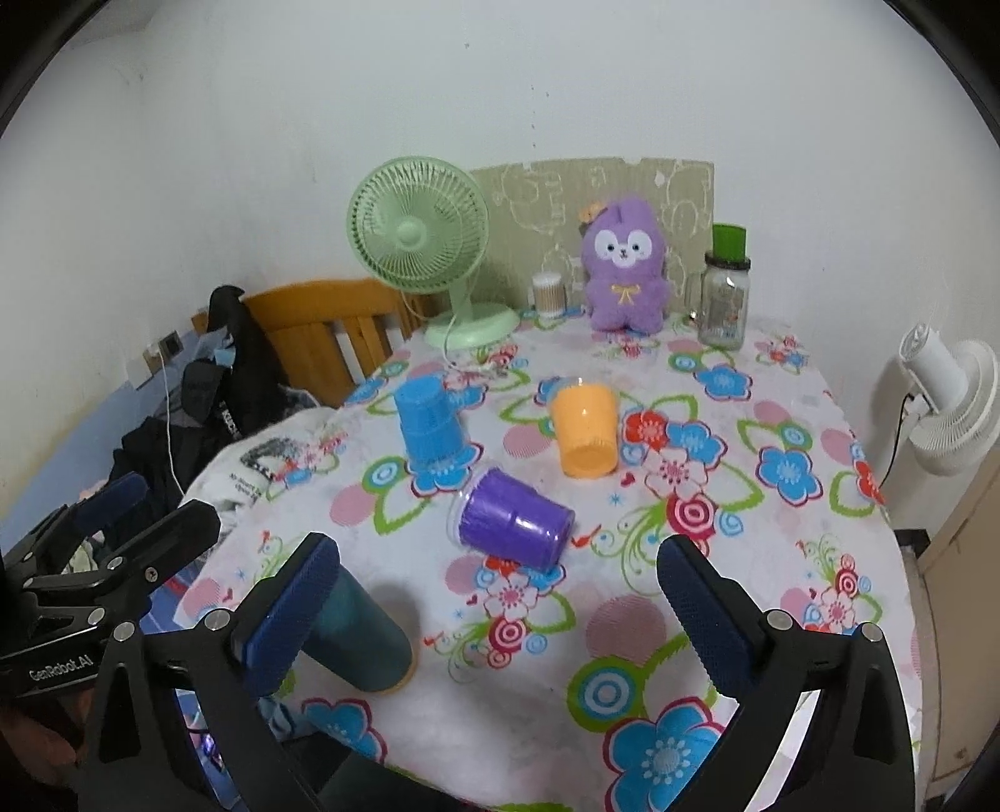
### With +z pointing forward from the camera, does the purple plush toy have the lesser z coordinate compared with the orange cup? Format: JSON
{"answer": "no"}

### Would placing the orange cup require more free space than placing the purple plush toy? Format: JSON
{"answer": "no"}

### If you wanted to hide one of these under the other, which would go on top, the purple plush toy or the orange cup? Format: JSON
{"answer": "the purple plush toy"}

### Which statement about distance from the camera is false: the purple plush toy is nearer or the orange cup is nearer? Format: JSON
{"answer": "the purple plush toy is nearer"}

